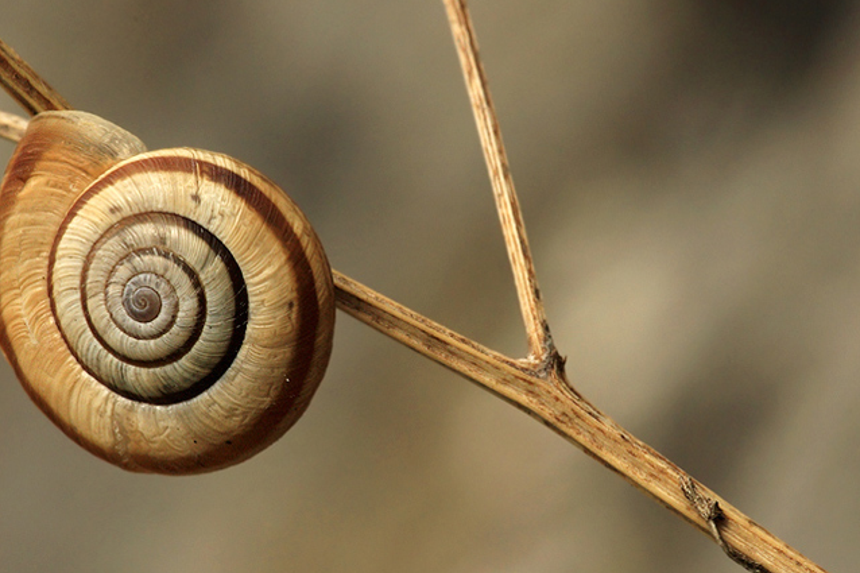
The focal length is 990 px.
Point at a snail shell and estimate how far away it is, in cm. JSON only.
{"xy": [155, 297], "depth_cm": 4.0}
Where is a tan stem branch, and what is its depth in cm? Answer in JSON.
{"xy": [495, 157], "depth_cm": 4.2}
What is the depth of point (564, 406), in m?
0.042
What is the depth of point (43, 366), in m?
0.042
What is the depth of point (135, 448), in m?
0.042
